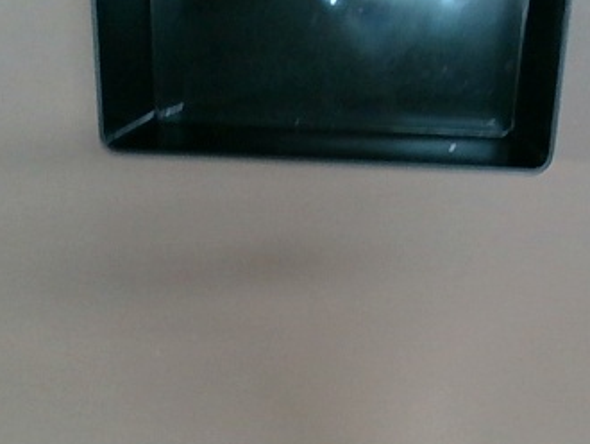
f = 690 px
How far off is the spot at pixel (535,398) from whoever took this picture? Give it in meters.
approx. 0.634 m
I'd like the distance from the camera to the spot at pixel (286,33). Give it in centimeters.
approx. 57.3 cm
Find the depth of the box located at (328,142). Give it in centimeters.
approx. 57.2 cm
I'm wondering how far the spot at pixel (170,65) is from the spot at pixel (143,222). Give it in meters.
approx. 0.141 m
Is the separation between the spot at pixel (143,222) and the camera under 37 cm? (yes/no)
no
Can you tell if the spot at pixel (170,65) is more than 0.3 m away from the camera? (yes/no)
yes
